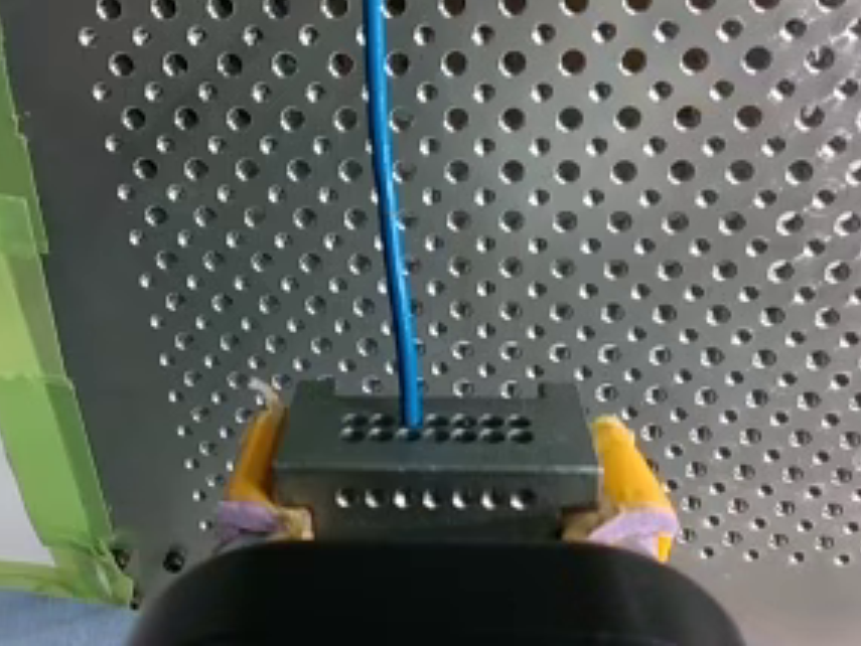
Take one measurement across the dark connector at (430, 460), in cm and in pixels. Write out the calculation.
Physical size ≈ 4.0 cm
Edge pixels: (273, 459), (593, 463)
Size in the image = √((593 - 273)² + (463 - 459)²) = 320 px
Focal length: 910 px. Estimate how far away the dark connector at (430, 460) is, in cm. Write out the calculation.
Distance = focal length · physical size / size in the image = 910 · 4.0 / 320 = 11.4 cm
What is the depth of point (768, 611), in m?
0.44
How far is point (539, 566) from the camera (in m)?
0.08
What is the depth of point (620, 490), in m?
0.12
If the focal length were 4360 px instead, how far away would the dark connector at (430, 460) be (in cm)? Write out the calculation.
Distance = focal length · physical size / size in the image = 4360 · 4.0 / 320 = 54.5 cm
